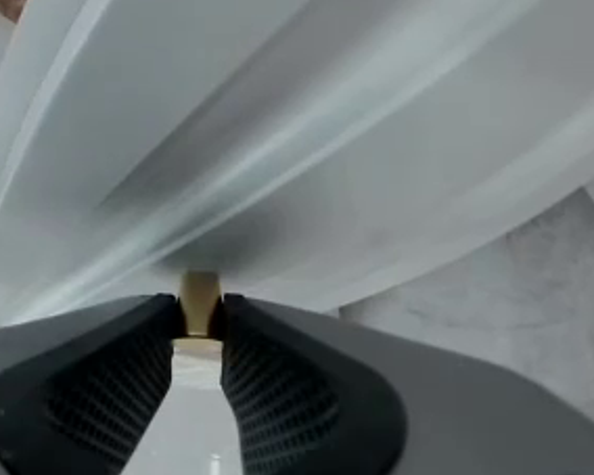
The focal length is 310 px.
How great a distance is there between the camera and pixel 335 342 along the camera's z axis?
0.09 metres

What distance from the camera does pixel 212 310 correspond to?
4.34 inches

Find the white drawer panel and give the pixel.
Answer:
[417, 30]

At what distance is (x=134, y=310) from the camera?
3.63 inches

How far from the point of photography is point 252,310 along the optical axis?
106mm

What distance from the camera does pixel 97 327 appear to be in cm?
7.7

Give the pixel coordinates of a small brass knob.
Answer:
(197,298)

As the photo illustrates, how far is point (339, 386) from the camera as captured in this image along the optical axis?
0.07m

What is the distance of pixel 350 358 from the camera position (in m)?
0.08

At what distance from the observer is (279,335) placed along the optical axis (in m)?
0.09
